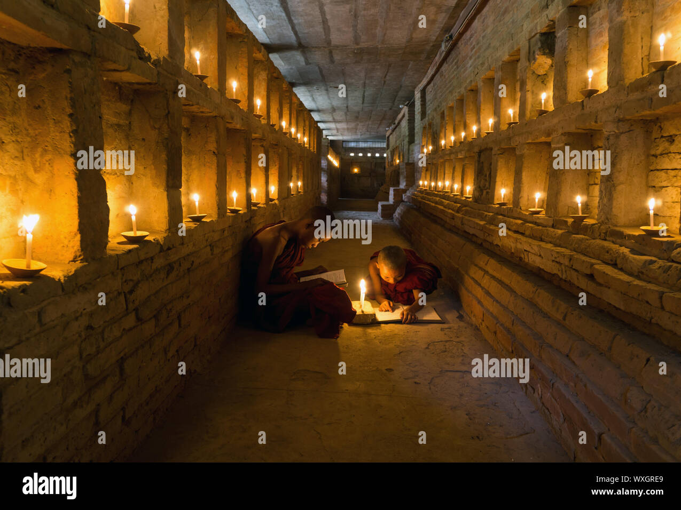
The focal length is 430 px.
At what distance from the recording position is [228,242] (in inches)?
231

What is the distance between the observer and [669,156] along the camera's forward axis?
3.85 meters

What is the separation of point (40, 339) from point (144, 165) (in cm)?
224

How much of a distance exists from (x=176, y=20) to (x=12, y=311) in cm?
330

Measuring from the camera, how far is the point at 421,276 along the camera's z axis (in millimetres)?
6930

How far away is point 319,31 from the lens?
416 inches

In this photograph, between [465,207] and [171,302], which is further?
[465,207]

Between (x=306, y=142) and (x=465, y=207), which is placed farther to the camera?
(x=306, y=142)

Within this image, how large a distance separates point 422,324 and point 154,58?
470cm

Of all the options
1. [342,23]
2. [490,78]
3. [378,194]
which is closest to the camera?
[490,78]

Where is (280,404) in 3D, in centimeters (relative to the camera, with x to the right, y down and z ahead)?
(-56, 139, 400)

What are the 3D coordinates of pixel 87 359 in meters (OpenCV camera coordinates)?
(-1.57, 0.65, 2.67)

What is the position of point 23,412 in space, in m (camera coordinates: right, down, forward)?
(-1.56, 0.78, 2.13)

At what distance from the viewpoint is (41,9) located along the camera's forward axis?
2255 mm

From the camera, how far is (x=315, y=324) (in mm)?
5920

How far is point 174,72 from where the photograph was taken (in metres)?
4.05

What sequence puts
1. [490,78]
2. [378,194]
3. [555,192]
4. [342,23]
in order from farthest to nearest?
[378,194] → [342,23] → [490,78] → [555,192]

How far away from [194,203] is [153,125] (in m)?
1.62

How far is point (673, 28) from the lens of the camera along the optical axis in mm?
3650

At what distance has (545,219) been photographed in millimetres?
5290

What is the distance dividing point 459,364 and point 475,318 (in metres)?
1.45

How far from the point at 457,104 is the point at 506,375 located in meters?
7.77

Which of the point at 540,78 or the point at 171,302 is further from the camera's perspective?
the point at 540,78
